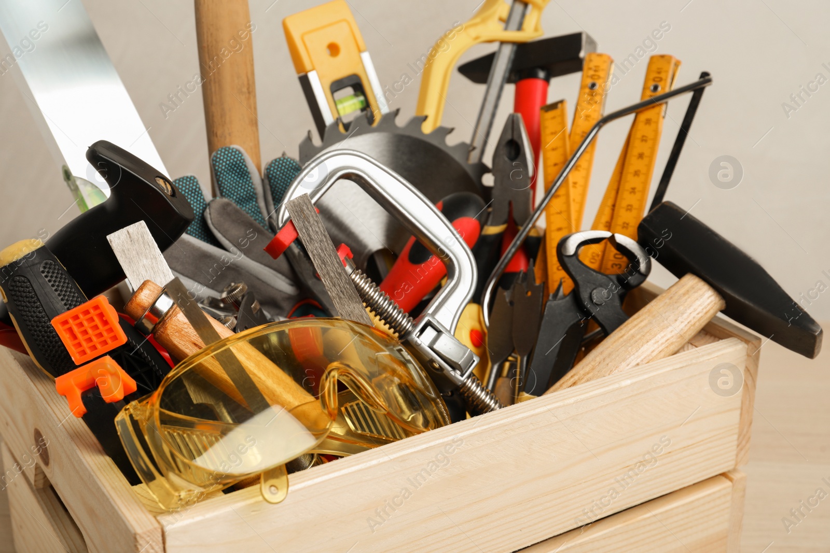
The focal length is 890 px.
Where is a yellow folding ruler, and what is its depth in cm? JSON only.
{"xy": [559, 156], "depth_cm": 65.7}
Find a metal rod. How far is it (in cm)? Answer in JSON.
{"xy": [564, 175], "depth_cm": 62.7}
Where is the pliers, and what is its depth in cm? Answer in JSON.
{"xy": [505, 195], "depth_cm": 65.6}
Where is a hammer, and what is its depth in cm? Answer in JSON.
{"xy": [697, 298], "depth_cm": 54.6}
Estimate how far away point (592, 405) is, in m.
0.496
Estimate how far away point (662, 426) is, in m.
0.528
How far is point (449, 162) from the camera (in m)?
0.683
